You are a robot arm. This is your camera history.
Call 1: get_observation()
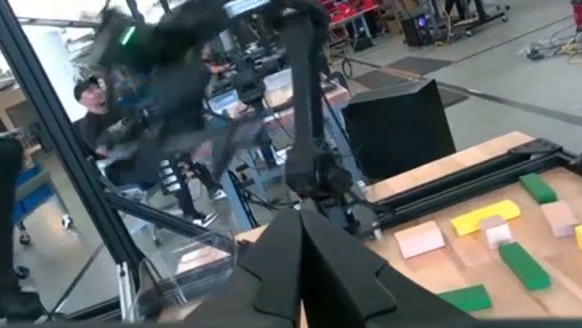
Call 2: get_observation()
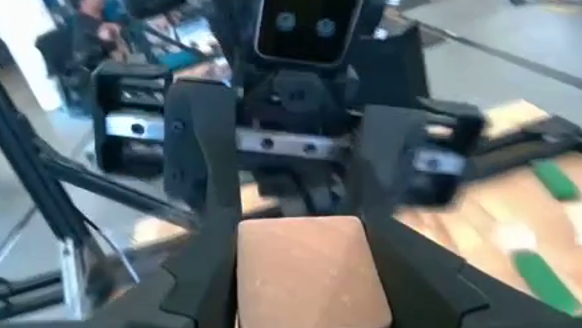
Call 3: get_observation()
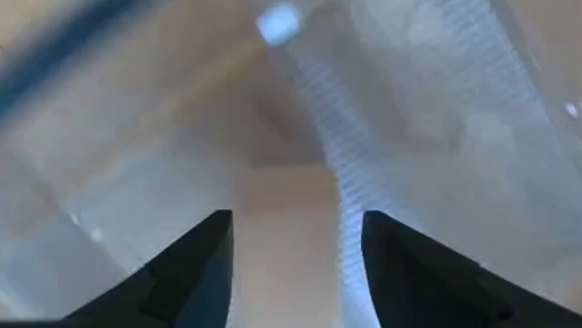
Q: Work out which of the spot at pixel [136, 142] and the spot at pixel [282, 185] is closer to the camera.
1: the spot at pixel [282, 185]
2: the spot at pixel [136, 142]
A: 1
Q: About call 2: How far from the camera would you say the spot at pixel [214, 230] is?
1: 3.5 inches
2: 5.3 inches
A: 1
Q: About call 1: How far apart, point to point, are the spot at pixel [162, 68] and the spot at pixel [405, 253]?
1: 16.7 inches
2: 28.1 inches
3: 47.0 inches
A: 1
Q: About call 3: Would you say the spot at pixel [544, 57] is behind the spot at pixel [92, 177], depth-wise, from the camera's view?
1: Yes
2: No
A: 2
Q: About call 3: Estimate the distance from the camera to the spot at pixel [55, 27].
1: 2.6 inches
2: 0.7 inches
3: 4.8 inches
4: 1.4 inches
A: 3
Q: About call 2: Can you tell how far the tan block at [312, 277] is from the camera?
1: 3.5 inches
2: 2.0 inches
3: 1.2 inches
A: 1
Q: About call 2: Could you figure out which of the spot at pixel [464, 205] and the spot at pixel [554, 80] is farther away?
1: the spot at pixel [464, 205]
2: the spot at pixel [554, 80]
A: 2
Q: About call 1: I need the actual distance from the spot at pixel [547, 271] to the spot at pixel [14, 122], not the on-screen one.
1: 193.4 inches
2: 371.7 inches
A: 1
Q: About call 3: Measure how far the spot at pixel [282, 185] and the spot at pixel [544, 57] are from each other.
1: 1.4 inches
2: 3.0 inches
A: 2
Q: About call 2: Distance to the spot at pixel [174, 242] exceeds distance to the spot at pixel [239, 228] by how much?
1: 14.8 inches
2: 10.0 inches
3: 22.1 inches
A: 3
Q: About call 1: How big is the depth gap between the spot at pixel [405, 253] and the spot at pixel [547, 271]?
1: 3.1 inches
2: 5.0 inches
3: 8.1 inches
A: 2
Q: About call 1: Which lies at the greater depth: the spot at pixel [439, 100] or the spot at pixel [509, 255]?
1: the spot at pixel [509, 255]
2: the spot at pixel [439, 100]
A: 2
